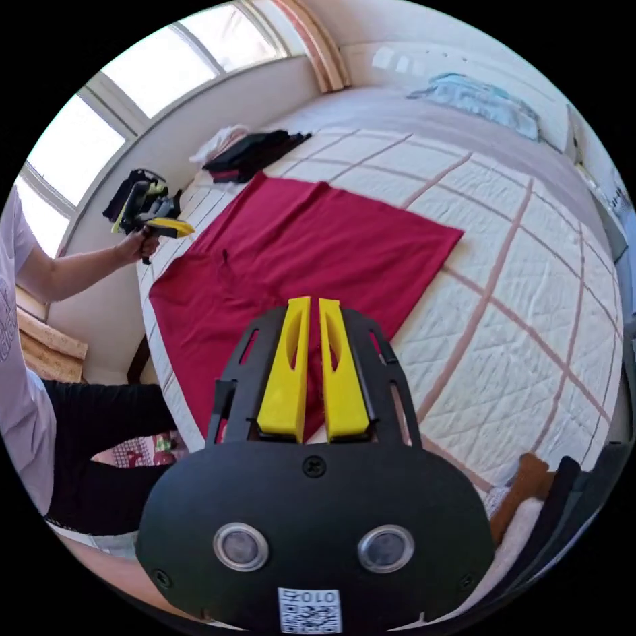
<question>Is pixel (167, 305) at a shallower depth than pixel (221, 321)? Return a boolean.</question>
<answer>False</answer>
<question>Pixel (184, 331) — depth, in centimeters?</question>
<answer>31.8 cm</answer>
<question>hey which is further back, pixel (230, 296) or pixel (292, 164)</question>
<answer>Pixel (292, 164)</answer>
